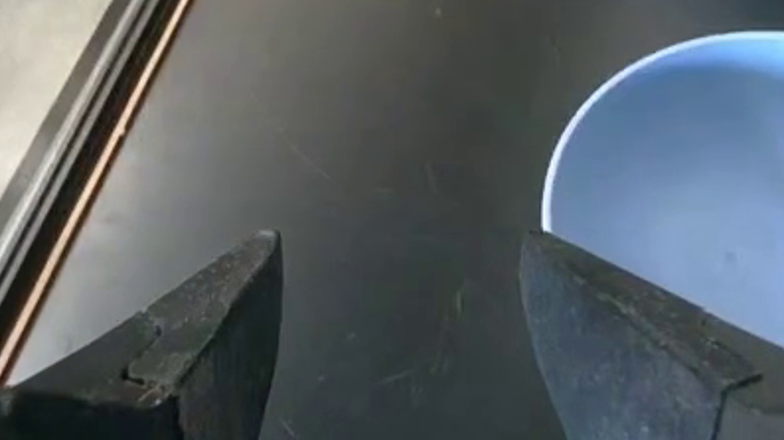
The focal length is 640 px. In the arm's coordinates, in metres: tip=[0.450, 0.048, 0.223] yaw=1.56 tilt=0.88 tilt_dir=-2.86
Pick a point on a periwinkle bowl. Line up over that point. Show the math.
Periwinkle bowl: at (753, 198)
Where the gripper would land: (527, 397)
Error right in the image: about 0.110 m
Error up in the image: about 0.077 m
Image right, in the arm's axes = (cos(yaw), sin(yaw)) = (cos(1.56), sin(1.56)) = (0.011, 1.000)
Image up, in the arm's axes = (-sin(yaw), cos(yaw)) = (-1.000, 0.011)
Move = error right * image right + error up * image up = 0.110 * (0.011, 1.000) + 0.077 * (-1.000, 0.011) = (-0.076, 0.111) m
New position = tip + move = (0.450, 0.048) + (-0.076, 0.111) = (0.374, 0.159) m
Length of the move = sqrt((-0.076)^2 + 0.111^2) = 0.135 m
Lined up already (within 0.02 m)? 0.135 >= 0.02, so no
